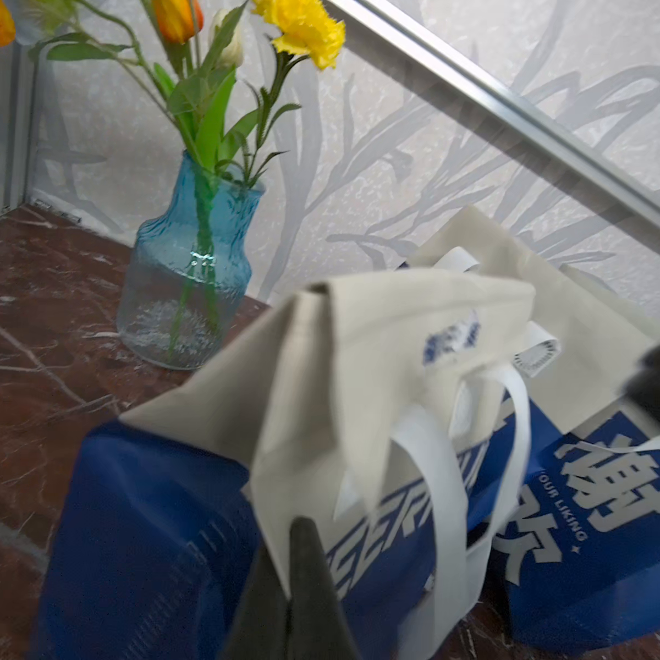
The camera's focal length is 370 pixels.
Side to side, the width of the vase is about 116 millimetres.
Relative to the camera, the vase sits at a depth of 356 millimetres.
The length of the vase is about 191 millimetres.
